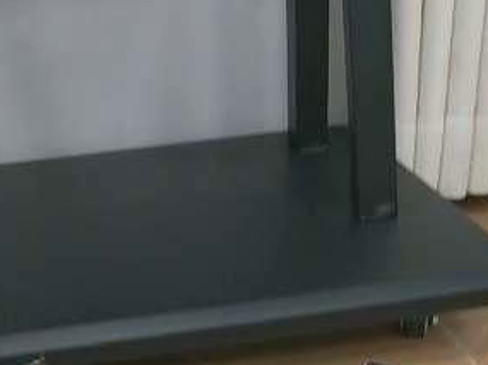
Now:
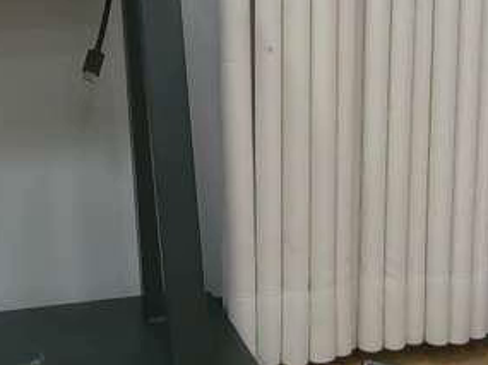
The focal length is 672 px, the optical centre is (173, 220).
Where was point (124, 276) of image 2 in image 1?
[266, 106]
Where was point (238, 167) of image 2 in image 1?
out of view
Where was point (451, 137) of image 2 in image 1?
out of view
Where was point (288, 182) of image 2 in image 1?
out of view
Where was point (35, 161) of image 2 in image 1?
out of view
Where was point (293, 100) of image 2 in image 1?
out of view
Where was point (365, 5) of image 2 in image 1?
out of view
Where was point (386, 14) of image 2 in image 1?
out of view
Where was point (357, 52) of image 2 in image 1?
out of view
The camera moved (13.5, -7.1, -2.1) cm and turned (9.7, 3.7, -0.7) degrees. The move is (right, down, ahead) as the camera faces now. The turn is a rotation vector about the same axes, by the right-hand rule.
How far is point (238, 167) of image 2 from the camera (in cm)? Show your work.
Same point in image 1: out of view, so can't triangulate
Depth by eye: about 80.5 cm
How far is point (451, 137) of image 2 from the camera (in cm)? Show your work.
Same point in image 1: out of view, so can't triangulate
Depth by eye: about 82.3 cm
